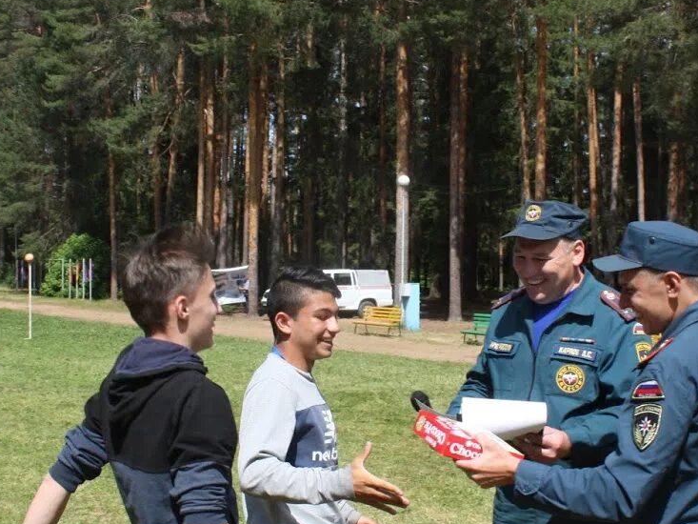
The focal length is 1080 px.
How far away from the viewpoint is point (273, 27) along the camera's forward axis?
102 ft

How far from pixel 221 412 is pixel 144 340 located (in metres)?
0.32

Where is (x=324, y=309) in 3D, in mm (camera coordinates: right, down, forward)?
(-74, 142, 3259)

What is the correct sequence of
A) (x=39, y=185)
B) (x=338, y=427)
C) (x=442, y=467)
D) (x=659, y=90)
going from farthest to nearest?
(x=39, y=185)
(x=659, y=90)
(x=338, y=427)
(x=442, y=467)

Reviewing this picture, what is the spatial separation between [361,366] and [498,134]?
27403mm

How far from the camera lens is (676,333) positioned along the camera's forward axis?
298cm

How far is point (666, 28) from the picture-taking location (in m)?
28.2

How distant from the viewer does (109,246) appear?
50.1 m

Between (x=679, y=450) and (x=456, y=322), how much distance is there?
30.0 meters

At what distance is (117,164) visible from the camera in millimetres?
49244

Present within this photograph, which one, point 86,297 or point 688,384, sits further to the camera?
point 86,297

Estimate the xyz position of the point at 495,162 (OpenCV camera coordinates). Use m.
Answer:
(6.08, -4.12, 44.56)

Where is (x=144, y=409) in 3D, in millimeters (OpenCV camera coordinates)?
(-510, 367, 2698)

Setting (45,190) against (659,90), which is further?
(45,190)

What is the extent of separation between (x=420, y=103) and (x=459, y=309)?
54.9ft

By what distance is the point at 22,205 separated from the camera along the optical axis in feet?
172

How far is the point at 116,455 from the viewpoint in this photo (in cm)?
275

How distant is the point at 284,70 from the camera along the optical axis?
3760cm

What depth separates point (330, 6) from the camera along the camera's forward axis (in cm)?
3482

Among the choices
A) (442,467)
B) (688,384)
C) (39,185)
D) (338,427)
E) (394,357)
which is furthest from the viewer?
(39,185)

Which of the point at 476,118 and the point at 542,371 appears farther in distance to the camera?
the point at 476,118

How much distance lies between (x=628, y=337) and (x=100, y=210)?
51691 mm

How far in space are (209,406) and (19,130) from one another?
53.4 meters
